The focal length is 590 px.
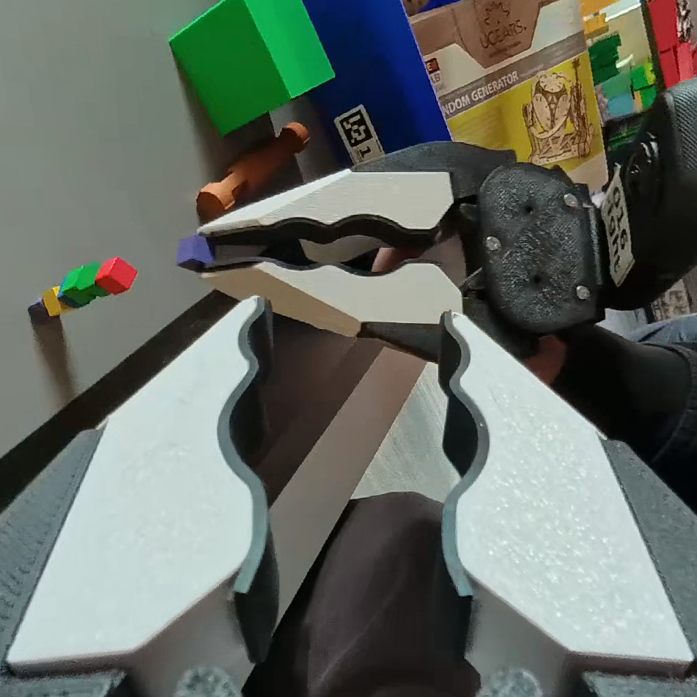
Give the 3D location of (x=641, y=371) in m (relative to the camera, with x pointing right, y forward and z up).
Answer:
(0.166, 0.325, -0.012)

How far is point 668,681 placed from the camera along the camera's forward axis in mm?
59

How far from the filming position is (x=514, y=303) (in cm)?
23.0

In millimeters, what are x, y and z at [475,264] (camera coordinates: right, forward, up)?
(54, 243, 35)

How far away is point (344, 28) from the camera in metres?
0.43

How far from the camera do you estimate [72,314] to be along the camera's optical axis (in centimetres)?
28.3

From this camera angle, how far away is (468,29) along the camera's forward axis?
0.45m

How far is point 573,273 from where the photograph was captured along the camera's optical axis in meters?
0.24

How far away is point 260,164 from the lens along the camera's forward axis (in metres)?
0.39

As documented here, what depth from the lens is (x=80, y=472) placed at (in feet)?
0.28

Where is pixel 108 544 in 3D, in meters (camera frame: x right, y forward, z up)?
(-0.030, 0.076, -0.025)

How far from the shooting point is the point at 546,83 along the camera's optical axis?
0.50 metres
